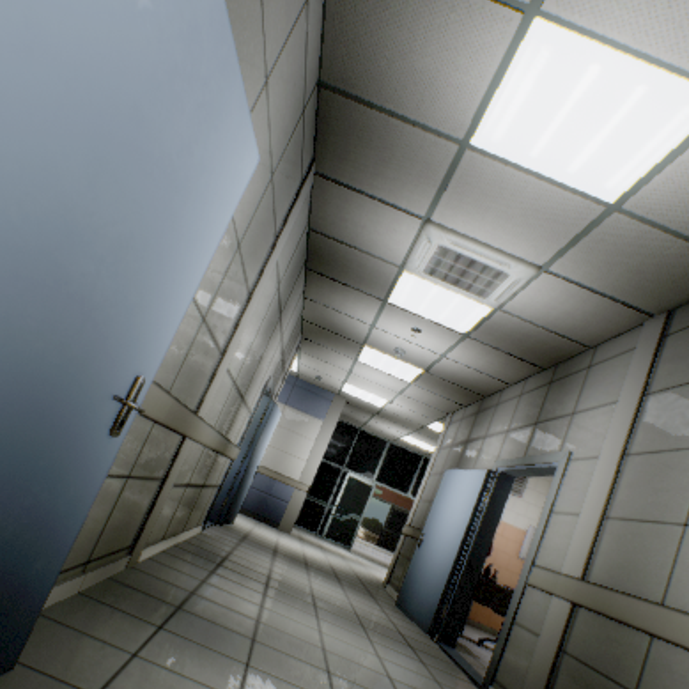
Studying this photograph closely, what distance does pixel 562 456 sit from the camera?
510cm

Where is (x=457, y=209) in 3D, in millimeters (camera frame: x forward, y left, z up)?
(4368, -832, 973)

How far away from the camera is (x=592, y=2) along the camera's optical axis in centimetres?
260

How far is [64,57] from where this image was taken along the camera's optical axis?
1.10 metres

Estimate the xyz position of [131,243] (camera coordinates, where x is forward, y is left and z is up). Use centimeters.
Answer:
(156, 58, 27)

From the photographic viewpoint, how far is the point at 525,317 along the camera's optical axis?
557cm

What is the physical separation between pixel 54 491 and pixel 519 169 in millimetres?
3251

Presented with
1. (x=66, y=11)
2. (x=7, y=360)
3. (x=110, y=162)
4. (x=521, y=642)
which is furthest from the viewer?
(x=521, y=642)

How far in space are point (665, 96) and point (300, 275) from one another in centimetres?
418

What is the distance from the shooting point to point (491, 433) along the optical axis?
7509 millimetres

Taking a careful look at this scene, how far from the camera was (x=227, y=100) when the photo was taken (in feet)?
6.01

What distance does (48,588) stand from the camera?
1791 millimetres

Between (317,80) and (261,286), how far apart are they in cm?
145

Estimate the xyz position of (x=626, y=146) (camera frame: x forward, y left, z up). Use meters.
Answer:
(3.22, -1.50, 1.04)

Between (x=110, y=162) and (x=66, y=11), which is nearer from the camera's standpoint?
(x=66, y=11)

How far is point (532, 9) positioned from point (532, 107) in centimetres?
56

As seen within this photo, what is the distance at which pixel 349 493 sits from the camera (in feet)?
50.5

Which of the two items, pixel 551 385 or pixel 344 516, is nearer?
pixel 551 385

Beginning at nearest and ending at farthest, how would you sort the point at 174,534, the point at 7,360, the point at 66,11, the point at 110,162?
the point at 66,11 < the point at 7,360 < the point at 110,162 < the point at 174,534

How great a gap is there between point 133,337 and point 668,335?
4047 millimetres

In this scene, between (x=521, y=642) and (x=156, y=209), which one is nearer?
(x=156, y=209)

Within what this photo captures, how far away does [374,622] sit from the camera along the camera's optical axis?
18.6ft

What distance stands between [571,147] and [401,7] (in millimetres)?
1206
